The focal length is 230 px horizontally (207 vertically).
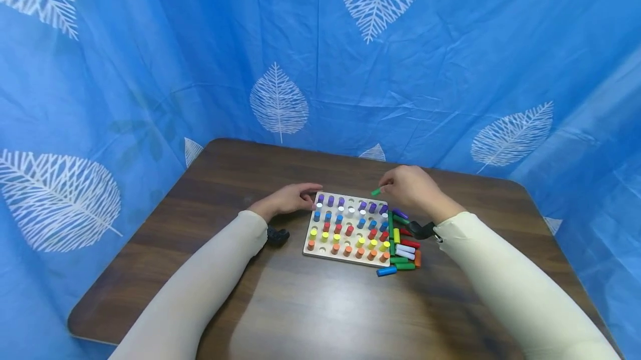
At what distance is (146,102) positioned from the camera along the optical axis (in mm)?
496

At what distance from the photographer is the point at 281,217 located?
22.65 inches

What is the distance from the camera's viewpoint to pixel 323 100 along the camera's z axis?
60.9 centimetres

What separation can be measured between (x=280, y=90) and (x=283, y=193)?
0.293 m

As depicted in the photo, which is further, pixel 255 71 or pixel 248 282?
pixel 255 71

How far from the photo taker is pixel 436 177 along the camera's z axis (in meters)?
0.761

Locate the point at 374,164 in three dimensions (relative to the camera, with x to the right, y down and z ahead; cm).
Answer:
(19.1, -6.1, 79.1)

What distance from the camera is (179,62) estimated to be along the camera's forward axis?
54.8 centimetres

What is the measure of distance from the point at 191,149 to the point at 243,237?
396 millimetres

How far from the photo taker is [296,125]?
69.2cm

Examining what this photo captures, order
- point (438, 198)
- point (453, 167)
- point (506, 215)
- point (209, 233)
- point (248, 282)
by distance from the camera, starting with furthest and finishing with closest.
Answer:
point (453, 167), point (506, 215), point (209, 233), point (248, 282), point (438, 198)

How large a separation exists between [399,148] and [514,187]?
37.8 cm

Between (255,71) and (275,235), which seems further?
(255,71)

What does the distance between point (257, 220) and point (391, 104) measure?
45.0 cm

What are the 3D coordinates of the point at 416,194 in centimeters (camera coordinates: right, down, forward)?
(17.3, 2.7, 41.2)

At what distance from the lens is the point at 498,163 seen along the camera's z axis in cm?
68.4

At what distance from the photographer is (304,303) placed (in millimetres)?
453

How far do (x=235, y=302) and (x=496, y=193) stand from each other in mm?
757

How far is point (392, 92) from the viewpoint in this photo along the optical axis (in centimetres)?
56.9

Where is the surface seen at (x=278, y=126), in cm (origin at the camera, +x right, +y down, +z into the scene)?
(-11.7, -17.8, 69.5)

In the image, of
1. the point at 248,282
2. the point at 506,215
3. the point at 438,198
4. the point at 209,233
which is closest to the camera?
the point at 438,198

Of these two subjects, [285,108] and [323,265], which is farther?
[285,108]

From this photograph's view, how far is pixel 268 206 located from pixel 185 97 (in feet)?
1.294
